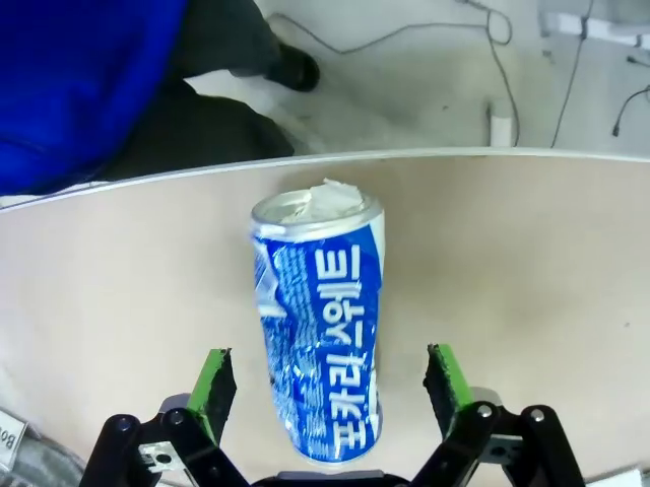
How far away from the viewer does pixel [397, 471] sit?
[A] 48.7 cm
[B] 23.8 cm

B

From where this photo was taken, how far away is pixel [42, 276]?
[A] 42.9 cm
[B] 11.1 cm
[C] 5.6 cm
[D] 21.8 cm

D

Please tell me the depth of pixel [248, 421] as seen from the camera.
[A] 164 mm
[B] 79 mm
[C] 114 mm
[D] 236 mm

D

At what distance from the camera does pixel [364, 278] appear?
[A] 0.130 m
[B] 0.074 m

A

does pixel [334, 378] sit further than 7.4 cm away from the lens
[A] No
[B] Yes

B

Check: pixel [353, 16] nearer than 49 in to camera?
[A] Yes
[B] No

A

